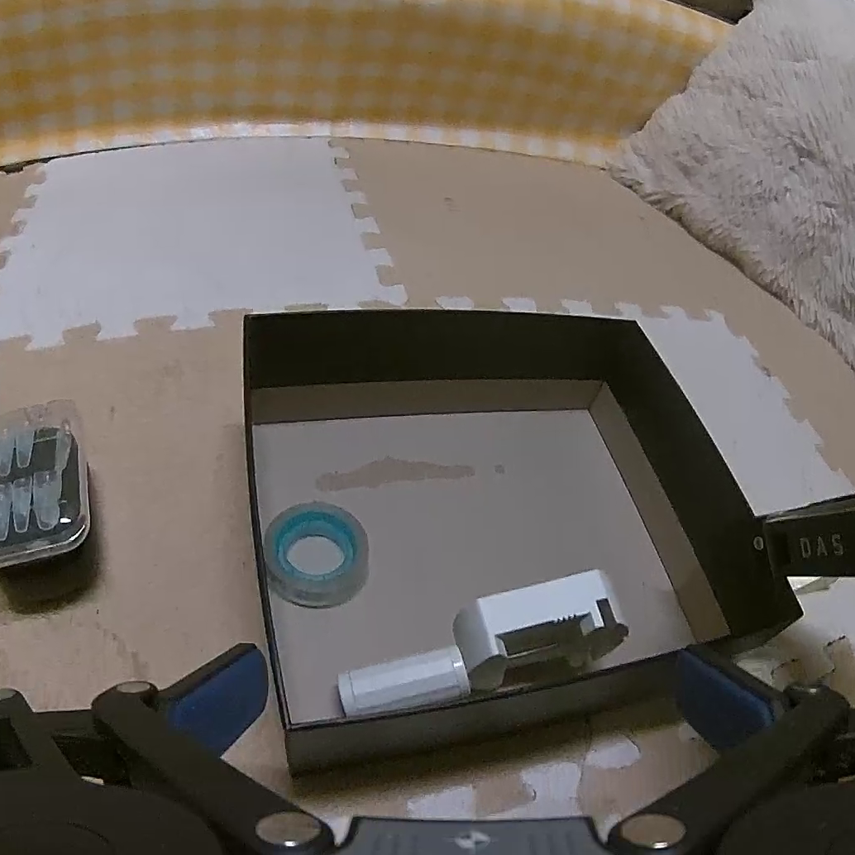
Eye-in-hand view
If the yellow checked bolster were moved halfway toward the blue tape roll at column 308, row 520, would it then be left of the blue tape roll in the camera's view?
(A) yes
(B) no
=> (B)
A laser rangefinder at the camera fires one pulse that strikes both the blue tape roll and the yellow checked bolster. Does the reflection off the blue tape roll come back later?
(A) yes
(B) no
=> (B)
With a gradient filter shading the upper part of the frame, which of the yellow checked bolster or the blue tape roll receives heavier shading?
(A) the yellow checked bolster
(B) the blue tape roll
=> (A)
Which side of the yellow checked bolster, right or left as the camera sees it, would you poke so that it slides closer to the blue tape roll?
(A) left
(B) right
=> (B)
